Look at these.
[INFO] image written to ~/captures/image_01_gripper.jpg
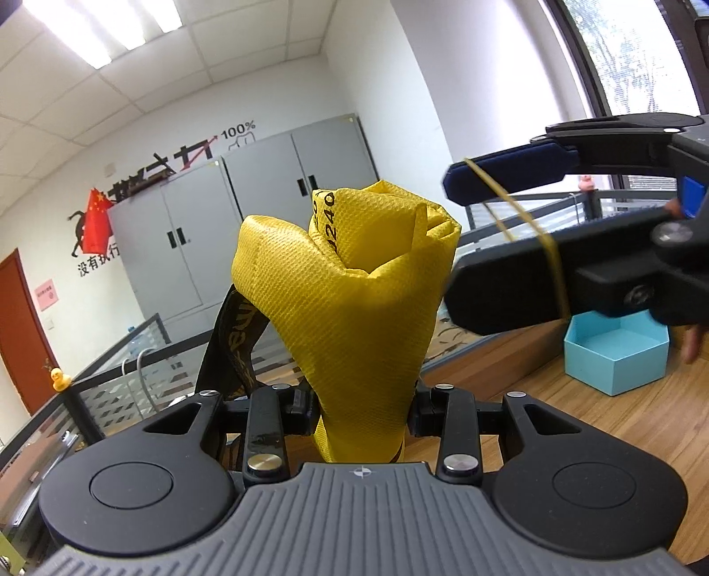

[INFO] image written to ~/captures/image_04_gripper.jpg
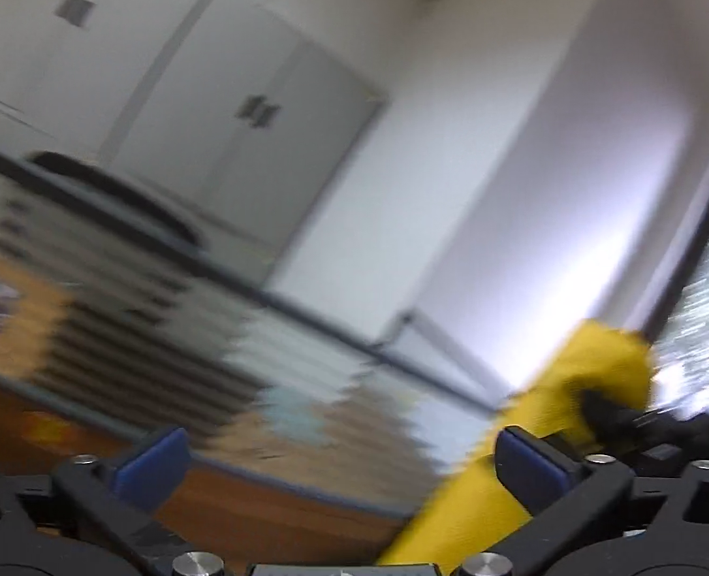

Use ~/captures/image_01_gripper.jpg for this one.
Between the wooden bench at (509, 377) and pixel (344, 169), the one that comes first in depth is the wooden bench at (509, 377).
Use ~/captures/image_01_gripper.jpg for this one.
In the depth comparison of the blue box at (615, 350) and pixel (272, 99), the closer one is the blue box at (615, 350).
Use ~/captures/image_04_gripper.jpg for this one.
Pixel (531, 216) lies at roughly 150 centimetres from the camera.
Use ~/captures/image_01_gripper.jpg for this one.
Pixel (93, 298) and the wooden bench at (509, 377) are 315 centimetres apart.
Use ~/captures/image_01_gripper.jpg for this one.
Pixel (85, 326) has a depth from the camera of 224 centimetres.
